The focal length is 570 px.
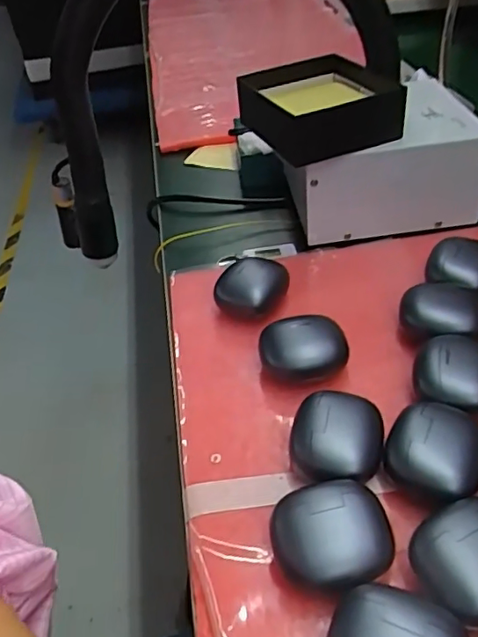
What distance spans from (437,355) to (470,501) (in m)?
0.10

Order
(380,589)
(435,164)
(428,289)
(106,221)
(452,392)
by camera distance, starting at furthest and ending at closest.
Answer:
(106,221) → (435,164) → (428,289) → (452,392) → (380,589)

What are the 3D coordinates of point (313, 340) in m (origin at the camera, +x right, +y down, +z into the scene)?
(0.049, 0.014, 0.372)

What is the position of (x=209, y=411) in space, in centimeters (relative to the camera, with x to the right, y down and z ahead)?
(-1.9, 6.0, 36.9)

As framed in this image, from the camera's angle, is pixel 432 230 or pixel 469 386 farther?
pixel 432 230

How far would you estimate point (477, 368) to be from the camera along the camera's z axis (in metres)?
0.34

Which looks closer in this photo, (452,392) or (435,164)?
(452,392)

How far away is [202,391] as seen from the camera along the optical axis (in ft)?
1.26

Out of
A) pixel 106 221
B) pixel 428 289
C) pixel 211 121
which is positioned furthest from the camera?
pixel 211 121

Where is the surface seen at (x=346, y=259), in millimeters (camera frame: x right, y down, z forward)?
(93, -50, 487)

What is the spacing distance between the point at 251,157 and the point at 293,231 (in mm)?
114

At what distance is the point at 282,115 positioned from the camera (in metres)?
0.41

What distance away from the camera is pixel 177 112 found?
763mm

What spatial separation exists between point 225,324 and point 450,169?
0.22 meters

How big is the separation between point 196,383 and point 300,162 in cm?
18.4

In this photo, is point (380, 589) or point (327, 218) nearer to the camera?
point (380, 589)

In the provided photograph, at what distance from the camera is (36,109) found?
2398 mm

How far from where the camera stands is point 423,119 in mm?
473

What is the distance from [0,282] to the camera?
200.4cm

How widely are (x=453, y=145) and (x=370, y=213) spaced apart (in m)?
0.08

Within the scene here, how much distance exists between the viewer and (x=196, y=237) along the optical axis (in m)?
0.54

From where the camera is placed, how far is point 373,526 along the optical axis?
27.4cm

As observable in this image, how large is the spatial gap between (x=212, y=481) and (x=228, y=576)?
5.7cm
